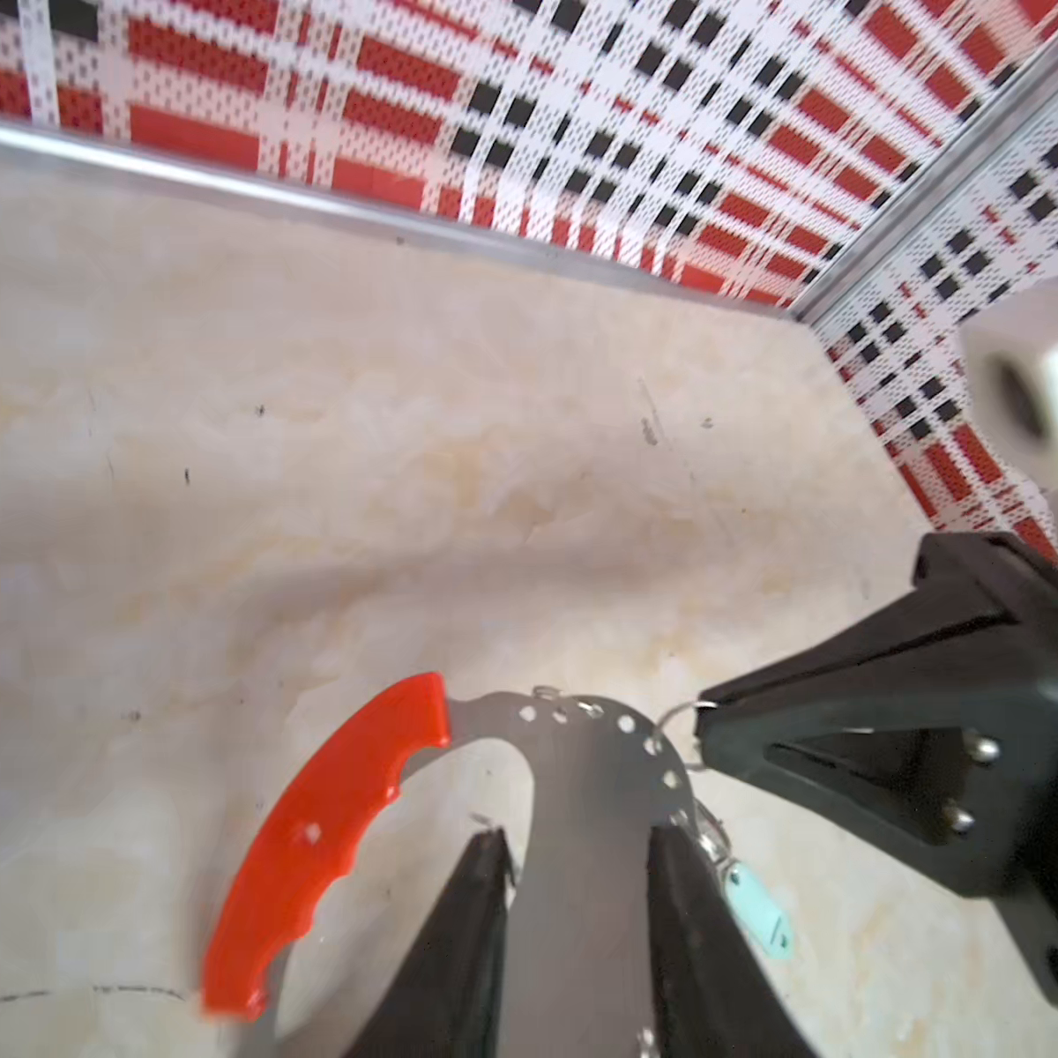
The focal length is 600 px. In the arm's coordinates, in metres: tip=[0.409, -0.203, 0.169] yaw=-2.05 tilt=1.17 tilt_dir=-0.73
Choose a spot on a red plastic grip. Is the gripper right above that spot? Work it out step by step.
Red plastic grip: pixel (324, 842)
Going straight down, the gripper lands at: (333, 941)
Gap right in the picture ≈ -0.021 m
Gap up in the picture ≈ 0.017 m
Picture right, in the arm's axes = (cos(yaw), sin(yaw)) = (cos(-2.05), sin(-2.05)) = (-0.461, -0.887)
Picture up, in the arm's axes = (-sin(yaw), cos(yaw)) = (0.887, -0.461)
Move = gap right × picture right + gap up × picture up = -0.021 × (-0.461, -0.887) + 0.017 × (0.887, -0.461) = (0.025, 0.011) m
Goal = tip + move = (0.409, -0.203) + (0.025, 0.011) = (0.434, -0.192) m
Distance to move = √(0.025² + 0.011²) = 0.027 m
Lined up (within 0.02 m)? 0.027 ≥ 0.02, so no
